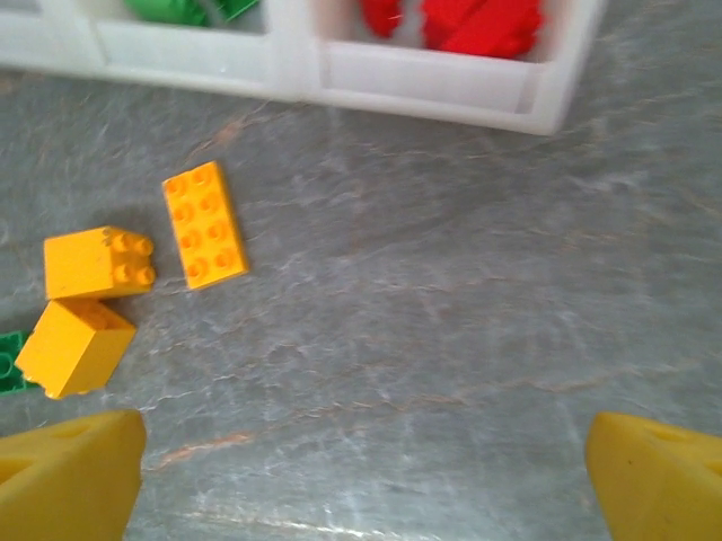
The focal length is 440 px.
(1) Moving the center of a region of interest from the orange lego @ (x=196, y=197) over to the red lego @ (x=381, y=19), is the horizontal move to the left or right?
Solution: right
(2) To put the orange lego @ (x=196, y=197) on the opposite side of the red lego @ (x=381, y=19) in the camera's view, should it be moved right or left?
Solution: right
(3) If you swept your eyes down from the top edge of the picture, which of the red lego @ (x=381, y=19) or the orange lego @ (x=196, y=197) would you come to first?
Solution: the red lego
